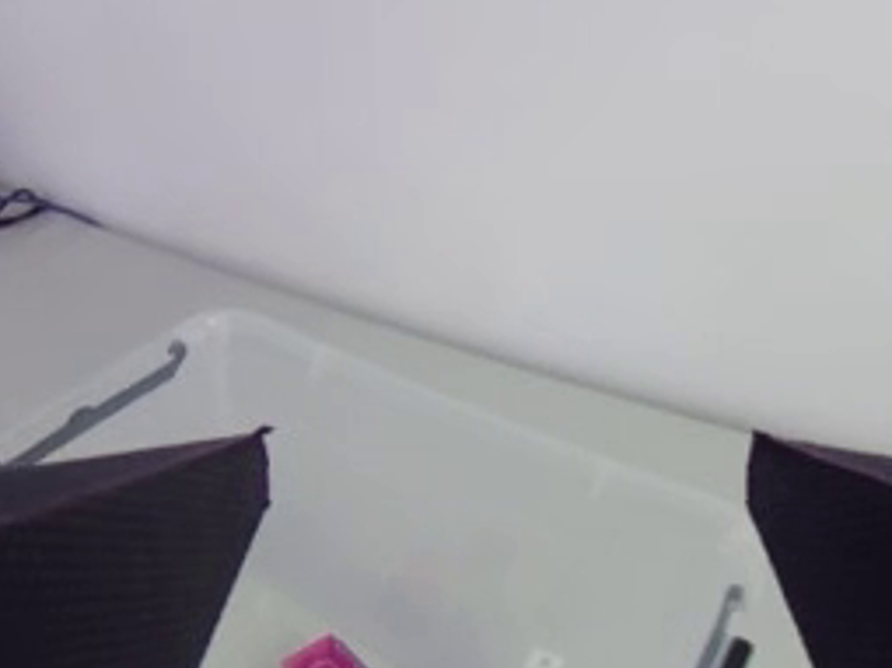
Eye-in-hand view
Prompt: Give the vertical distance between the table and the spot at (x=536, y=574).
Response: about 11.1 centimetres

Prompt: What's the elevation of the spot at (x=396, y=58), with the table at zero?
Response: about 24.0 centimetres

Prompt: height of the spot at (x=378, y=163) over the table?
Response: about 14.8 centimetres

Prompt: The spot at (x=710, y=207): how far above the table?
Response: about 17.3 centimetres

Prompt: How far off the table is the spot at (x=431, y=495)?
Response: about 12.9 centimetres

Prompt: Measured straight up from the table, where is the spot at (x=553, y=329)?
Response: about 3.7 centimetres

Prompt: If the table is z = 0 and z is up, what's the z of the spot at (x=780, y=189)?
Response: about 19.7 centimetres

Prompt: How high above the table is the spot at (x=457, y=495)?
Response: about 13.5 centimetres

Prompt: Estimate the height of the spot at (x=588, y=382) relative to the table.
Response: about 0.0 centimetres

